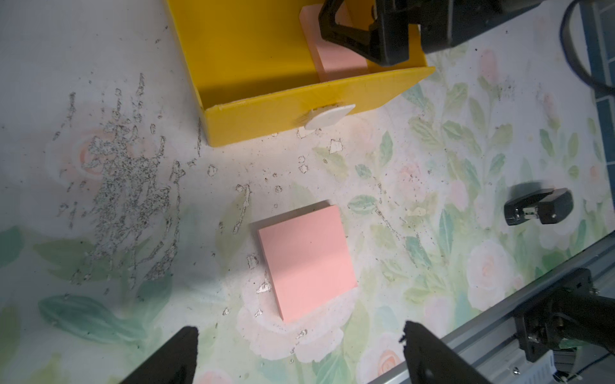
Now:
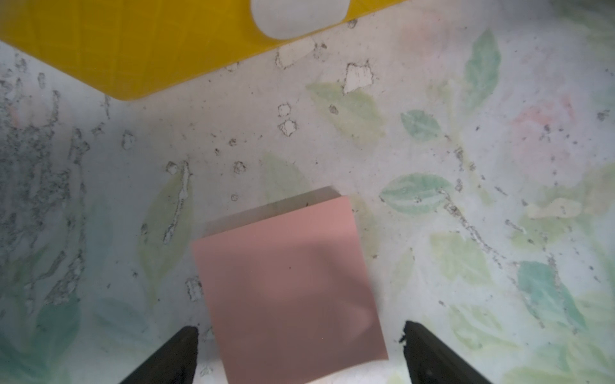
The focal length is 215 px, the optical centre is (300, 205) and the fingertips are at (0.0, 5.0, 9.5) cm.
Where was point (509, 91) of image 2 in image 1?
[396, 158]
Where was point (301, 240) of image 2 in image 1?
[315, 227]
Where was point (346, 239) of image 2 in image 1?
[336, 228]
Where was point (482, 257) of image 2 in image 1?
[391, 235]
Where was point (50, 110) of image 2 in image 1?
[158, 148]
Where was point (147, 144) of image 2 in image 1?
[224, 173]
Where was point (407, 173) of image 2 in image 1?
[359, 194]
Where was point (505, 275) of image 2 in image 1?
[401, 243]
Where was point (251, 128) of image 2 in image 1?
[285, 168]
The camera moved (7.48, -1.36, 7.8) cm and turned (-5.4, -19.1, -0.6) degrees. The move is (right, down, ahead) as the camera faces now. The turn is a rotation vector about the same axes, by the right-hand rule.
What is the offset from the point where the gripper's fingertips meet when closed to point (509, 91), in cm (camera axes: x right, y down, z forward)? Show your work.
Same point in image 1: (396, 158)
Lens distortion: small
Corrected for the turn = (396, 158) rotated by (5.4, 19.1, 0.6) degrees = (508, 123)
Disparity in y = 123 − 91 = 32 px
Pixels from centre = 123 − 205 = -82 px
Depth = (focal length × move down − pixels from centre × move ahead) ÷ disparity = (215 × (-1.36) − (-82) × 7.8) ÷ 32 = (-292.4 − (-639.6)) ÷ 32 = 347.2 ÷ 32 = 10.8 cm
Right of the camera ≈ 10.5 cm
Down from the camera ≈ -5.4 cm
Offset = (right, down, depth) − fingertips = (10.5, -5.4, 10.8) − (0.0, 5.0, 9.5) = (10.5, -10.4, 1.3) cm
Between the fingers? no
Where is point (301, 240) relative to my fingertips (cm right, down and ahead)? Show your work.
Same point in image 1: (315, 227)
Lens distortion: small
Corrected for the turn = (315, 227) rotated by (5.4, 19.1, 0.6) degrees = (391, 208)
Disparity in x = 391 − 301 = 90 px
Pixels from centre = 391 − 300 = 91 px
Depth = (focal length × move right − pixels from centre × move ahead) ÷ disparity = (215 × 7.48 − 91 × 7.8) ÷ 90 = (1608.2 − 709.8) ÷ 90 = 898.4 ÷ 90 = 10.0 cm
Right of the camera = (x − centre x) × depth ÷ focal length = (301 − 300) × 10.0 ÷ 215 = 0.0 cm
Down from the camera = (y − centre y) × depth ÷ focal length = (240 − 205) × 10.0 ÷ 215 = 1.6 cm
Offset = (right, down, depth) − fingertips = (0.0, 1.6, 10.0) − (0.0, 5.0, 9.5) = (0.0, -3.4, 0.5) cm
Between the fingers? no
